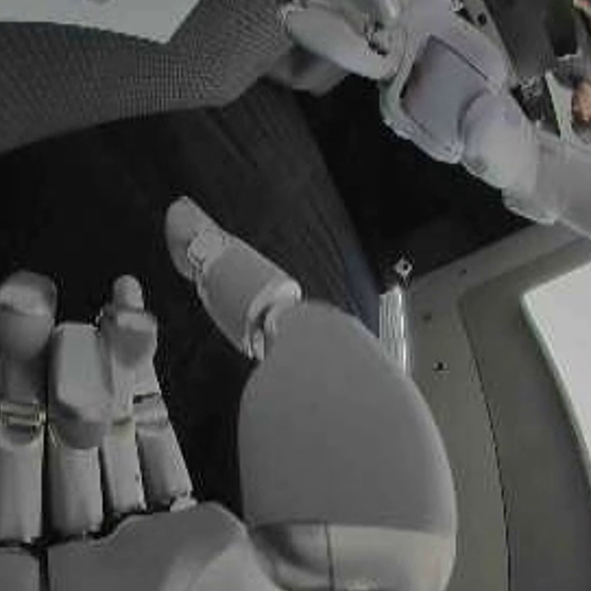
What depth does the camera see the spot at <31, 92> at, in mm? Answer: 173
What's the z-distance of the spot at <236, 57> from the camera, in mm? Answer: 507
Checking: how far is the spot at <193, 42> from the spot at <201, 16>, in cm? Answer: 4.9
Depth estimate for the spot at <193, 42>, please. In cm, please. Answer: 35.0
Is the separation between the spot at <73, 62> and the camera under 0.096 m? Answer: No
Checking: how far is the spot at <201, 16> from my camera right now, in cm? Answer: 30.9
